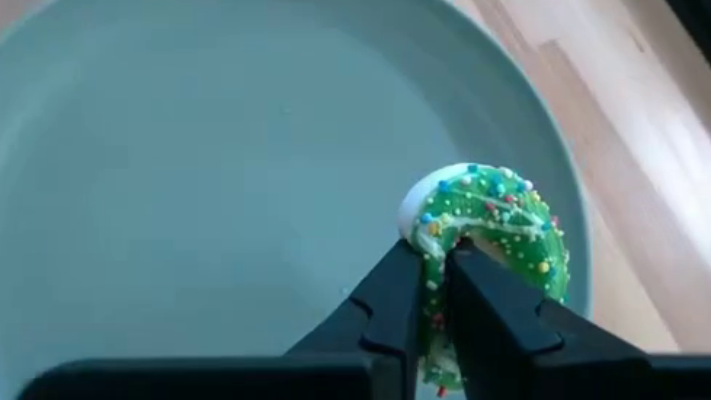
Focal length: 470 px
the tiny green-iced donut seen at (496, 236) target offset from the jaw tips (cm): right 1.2; up 0.7; back 0.3
